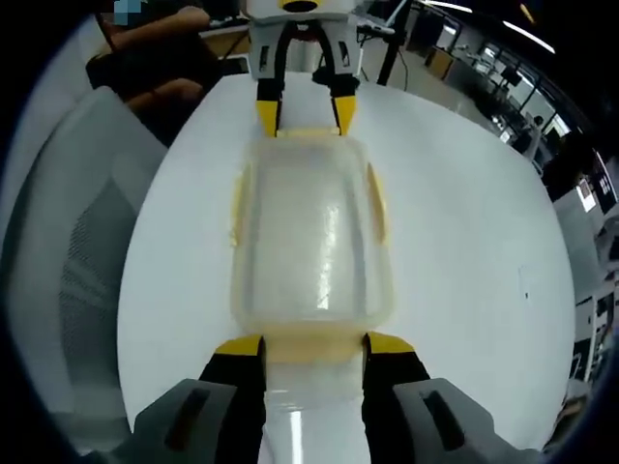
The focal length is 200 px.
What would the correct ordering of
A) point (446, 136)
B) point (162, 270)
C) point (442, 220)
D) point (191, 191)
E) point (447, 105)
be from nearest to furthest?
1. point (162, 270)
2. point (191, 191)
3. point (442, 220)
4. point (446, 136)
5. point (447, 105)

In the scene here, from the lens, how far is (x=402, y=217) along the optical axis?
218 millimetres

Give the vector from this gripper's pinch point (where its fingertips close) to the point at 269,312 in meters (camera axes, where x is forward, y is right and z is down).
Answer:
(0.024, -0.046, 0.004)

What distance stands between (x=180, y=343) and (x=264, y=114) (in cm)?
22.9

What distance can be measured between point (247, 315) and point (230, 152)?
0.197 m

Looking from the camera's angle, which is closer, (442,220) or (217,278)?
(217,278)

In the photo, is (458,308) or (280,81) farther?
(458,308)

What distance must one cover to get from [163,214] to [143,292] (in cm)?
9.2

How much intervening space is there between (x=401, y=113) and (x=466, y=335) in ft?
1.285

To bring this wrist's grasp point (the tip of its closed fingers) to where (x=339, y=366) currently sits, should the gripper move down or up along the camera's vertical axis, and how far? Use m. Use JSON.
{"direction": "down", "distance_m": 0.057}

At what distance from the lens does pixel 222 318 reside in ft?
0.516

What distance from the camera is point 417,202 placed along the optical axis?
23.1 cm

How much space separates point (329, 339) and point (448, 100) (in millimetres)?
3515

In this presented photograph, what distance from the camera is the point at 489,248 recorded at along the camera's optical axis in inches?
8.68

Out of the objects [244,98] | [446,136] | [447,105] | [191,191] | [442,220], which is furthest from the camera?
[447,105]

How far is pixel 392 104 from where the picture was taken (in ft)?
1.091

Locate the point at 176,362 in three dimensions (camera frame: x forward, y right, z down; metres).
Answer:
(0.132, -0.128, 0.117)

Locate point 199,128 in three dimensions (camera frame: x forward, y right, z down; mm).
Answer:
(250, -177, -171)

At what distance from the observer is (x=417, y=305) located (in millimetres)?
180

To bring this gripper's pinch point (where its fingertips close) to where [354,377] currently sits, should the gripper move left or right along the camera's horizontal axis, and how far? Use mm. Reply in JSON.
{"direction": "right", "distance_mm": 25}

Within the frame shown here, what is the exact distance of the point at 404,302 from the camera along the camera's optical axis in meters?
0.180

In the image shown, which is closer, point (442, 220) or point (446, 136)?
point (442, 220)

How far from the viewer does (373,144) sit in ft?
0.868

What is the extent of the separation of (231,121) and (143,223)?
0.640ft

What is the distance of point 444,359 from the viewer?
0.157 meters

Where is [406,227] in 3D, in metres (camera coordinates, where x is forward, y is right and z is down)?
(0.214, 0.105, -0.012)

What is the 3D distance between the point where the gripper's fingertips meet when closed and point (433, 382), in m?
0.085
